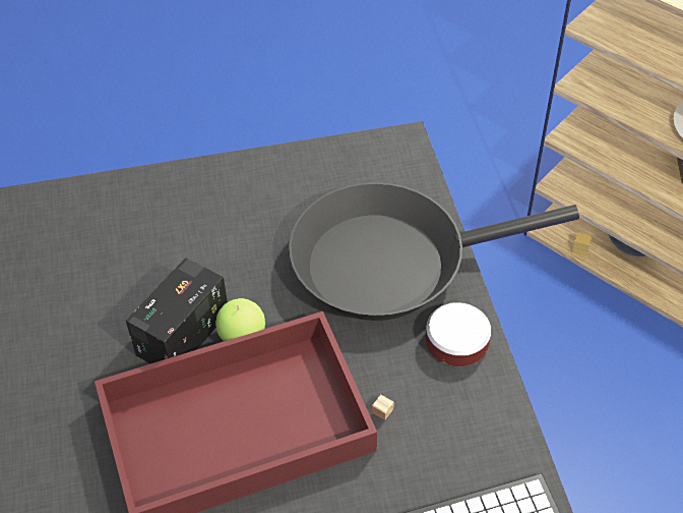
Give me the range from the camera to the block at pixel 382,407.
Options: 209 centimeters | 334 centimeters | 82 centimeters | 131 centimeters
131 centimeters
Give me the range from the camera to the surface at 291,343.
Options: 138 centimeters | 763 centimeters | 432 centimeters | 244 centimeters
138 centimeters
Give me the range from the camera to the surface at 658,465.
Options: 117 centimeters | 227 centimeters | 60 centimeters
227 centimeters
Give me the range from the camera to the box at pixel 177,314.
Options: 47 centimeters | 94 centimeters | 66 centimeters | 133 centimeters
133 centimeters
Give me the range from the camera to the can at pixel 457,334.
Options: 136 centimeters | 63 centimeters
136 centimeters
